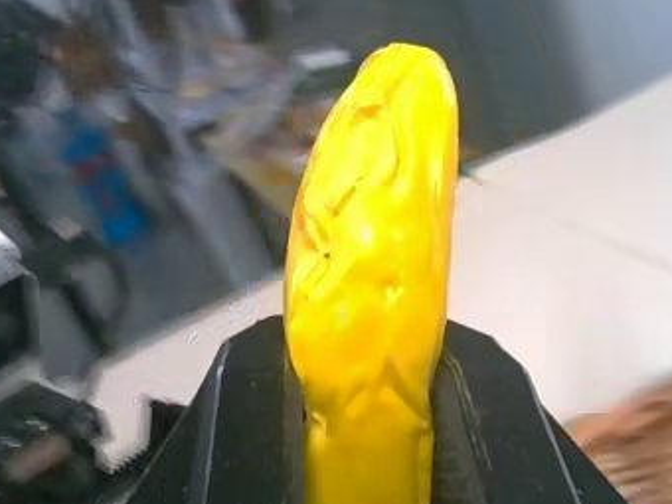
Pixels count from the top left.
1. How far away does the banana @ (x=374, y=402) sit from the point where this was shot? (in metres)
Measured from the camera, the banana @ (x=374, y=402) is 0.070 m away.
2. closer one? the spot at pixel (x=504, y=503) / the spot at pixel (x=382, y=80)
Of the spot at pixel (x=504, y=503) and the spot at pixel (x=382, y=80), the camera is closer to the spot at pixel (x=504, y=503).
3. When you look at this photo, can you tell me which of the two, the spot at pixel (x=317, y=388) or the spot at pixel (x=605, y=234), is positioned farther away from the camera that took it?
Between the spot at pixel (x=317, y=388) and the spot at pixel (x=605, y=234), the object deeper in the scene is the spot at pixel (x=605, y=234).
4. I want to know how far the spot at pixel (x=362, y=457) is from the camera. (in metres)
Looking through the camera, the spot at pixel (x=362, y=457) is about 0.070 m away.
